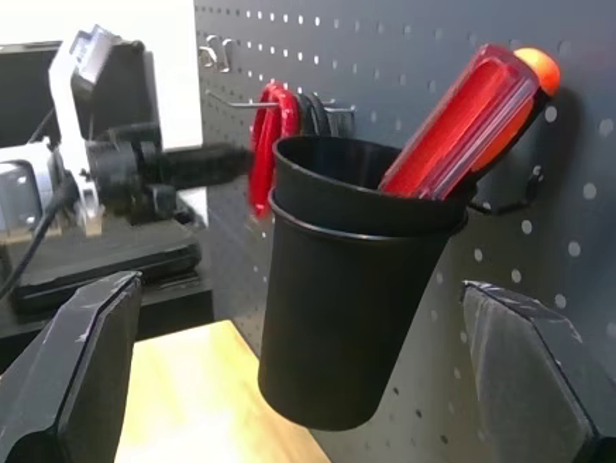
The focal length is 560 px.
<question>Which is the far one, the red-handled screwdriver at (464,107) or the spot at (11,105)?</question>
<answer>Farther: the spot at (11,105)</answer>
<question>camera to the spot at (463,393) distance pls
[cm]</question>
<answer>31.0 centimeters, roughly.</answer>
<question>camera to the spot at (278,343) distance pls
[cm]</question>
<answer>Estimated at 24.6 centimeters.</answer>
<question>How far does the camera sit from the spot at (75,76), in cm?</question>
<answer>Approximately 35.1 centimeters.</answer>
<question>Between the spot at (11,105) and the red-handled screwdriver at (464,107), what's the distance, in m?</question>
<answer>About 1.380 meters apart.</answer>
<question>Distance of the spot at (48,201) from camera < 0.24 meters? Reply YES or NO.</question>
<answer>NO</answer>
